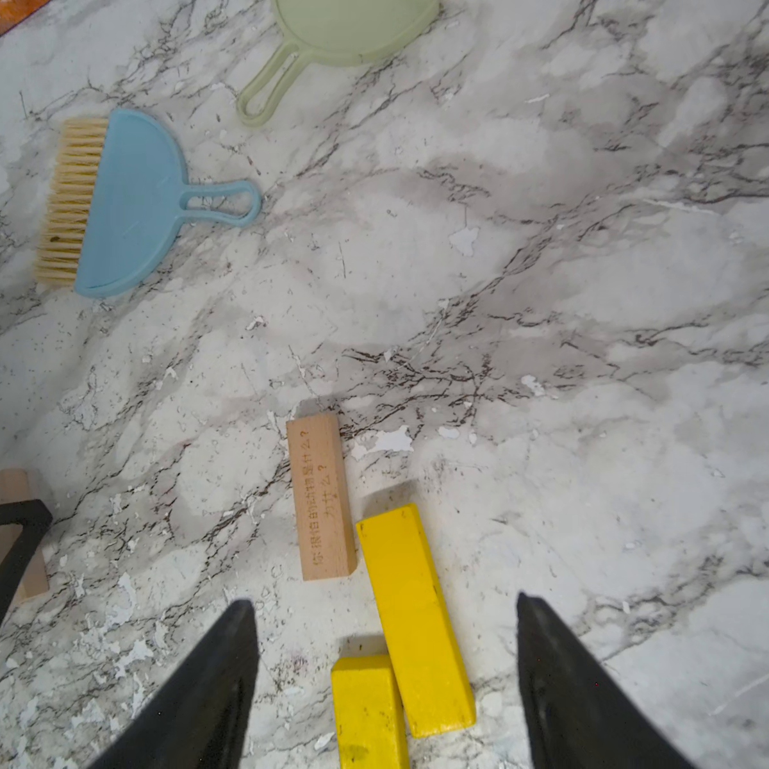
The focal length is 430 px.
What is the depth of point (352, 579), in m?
0.223
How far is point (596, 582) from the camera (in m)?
0.197
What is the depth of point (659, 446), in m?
0.199
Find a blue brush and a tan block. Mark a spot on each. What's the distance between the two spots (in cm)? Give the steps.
Blue brush: at (122, 198), depth: about 28.1 cm
Tan block: at (322, 495), depth: about 21.8 cm
Gap across the image: about 21.6 cm
Depth gap = 28.1 - 21.8 = 6.3 cm
Distance = sqrt(gap across the image^2 + depth gap^2) = sqrt(21.6^2 + 6.3^2) = 22.5 cm
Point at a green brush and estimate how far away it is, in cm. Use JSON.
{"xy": [342, 32], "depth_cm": 26.2}
